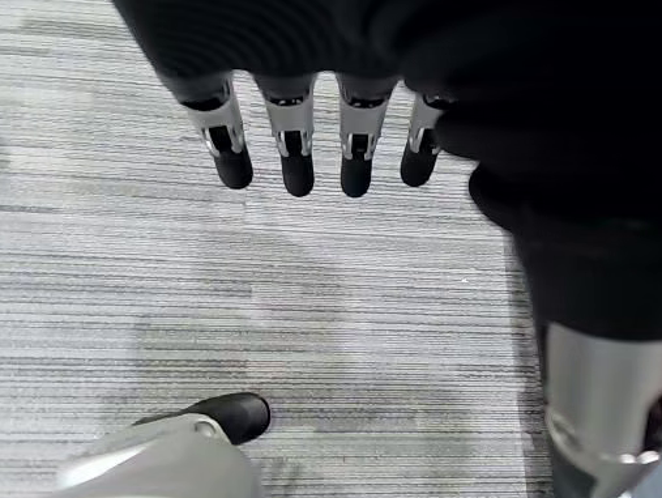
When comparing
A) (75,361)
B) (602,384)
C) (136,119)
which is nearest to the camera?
(602,384)

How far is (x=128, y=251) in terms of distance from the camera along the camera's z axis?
0.604m

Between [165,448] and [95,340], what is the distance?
43.7 cm

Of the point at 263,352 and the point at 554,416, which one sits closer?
the point at 554,416

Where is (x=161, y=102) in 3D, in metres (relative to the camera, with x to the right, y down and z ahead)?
(-0.266, -0.229, 0.679)

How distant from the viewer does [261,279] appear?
0.609 meters

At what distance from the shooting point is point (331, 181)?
0.666 metres

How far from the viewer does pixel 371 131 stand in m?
0.160

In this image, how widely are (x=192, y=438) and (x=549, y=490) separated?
1.868ft

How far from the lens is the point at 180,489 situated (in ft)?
0.464

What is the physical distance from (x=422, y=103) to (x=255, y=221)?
0.522 meters

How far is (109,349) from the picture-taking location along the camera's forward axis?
56.2 centimetres

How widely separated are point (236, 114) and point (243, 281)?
1.567 ft

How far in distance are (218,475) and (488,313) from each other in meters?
0.543

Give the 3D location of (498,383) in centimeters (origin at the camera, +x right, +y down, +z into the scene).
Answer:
(25.4, 20.4, 59.1)

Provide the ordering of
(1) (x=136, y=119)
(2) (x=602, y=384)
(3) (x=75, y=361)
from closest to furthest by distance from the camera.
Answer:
(2) (x=602, y=384) < (3) (x=75, y=361) < (1) (x=136, y=119)

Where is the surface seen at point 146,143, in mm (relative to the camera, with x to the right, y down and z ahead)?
(-280, -160, 656)

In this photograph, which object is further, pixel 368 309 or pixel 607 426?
pixel 368 309

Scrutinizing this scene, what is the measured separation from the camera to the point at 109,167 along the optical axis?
2.095 ft

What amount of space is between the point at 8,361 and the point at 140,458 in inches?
19.49

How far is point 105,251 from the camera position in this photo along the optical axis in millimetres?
602

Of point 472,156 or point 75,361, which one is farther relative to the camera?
point 75,361

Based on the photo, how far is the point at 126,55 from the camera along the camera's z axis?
0.697 metres
